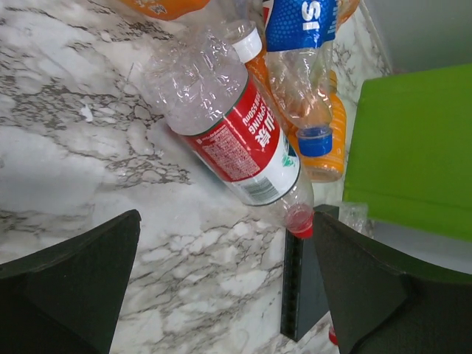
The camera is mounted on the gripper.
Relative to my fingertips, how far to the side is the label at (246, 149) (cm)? right 1.2 cm
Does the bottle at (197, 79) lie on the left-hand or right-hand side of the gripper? left
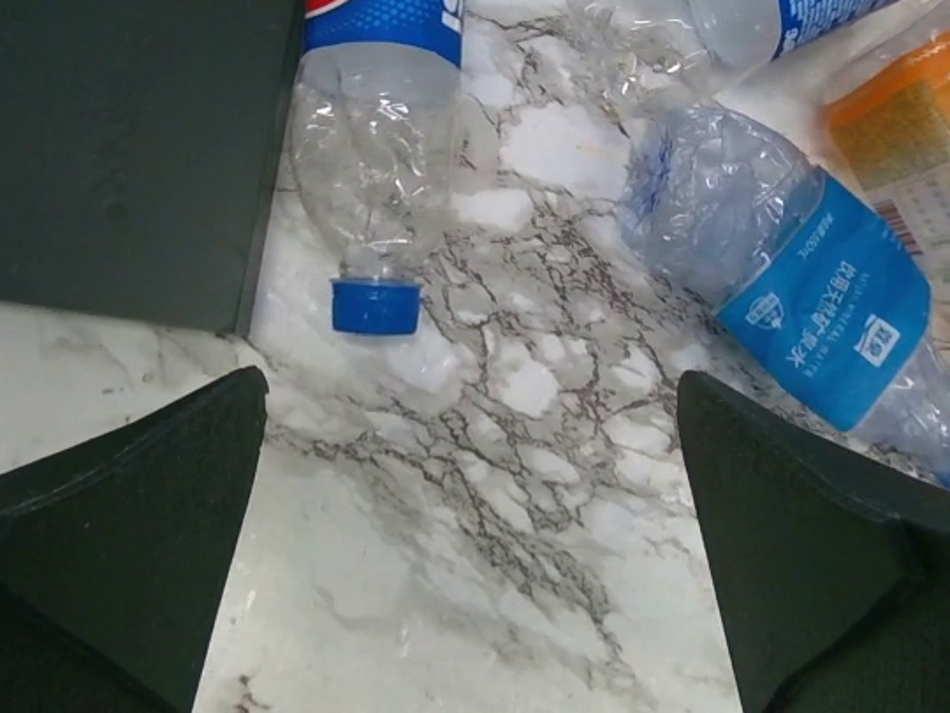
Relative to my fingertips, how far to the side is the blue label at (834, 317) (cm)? right 12.6 cm
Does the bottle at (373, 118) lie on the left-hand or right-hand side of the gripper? left
